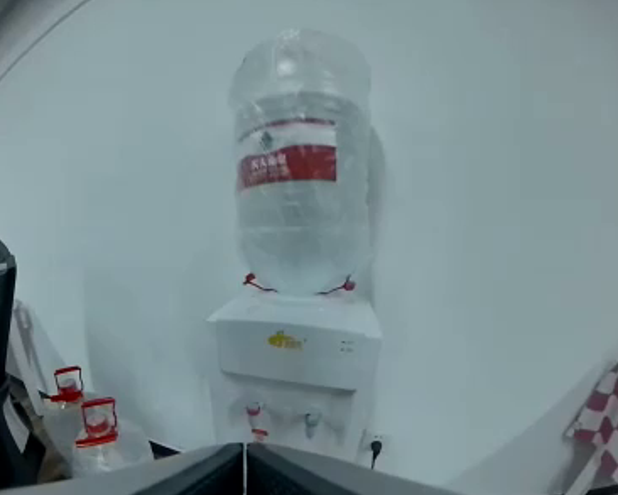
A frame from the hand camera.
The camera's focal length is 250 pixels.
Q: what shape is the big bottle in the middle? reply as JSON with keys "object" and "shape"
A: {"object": "big bottle", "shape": "cylinder"}
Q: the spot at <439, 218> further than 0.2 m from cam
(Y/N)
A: Y
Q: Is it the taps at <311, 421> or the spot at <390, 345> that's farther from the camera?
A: The spot at <390, 345> is the farther one.
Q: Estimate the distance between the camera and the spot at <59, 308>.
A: Its depth is about 0.756 m.
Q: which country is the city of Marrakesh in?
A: Morocco
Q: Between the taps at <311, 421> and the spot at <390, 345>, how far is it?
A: Close to 0.310 m.
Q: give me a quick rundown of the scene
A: A white water dispenser stands against a plain pale wall with a big clear bottle upside down on top. More clear bottles with red handles sit at the lower left, and something with a red and white checked pattern is at the right edge. Dark gripper parts show along the bottom.
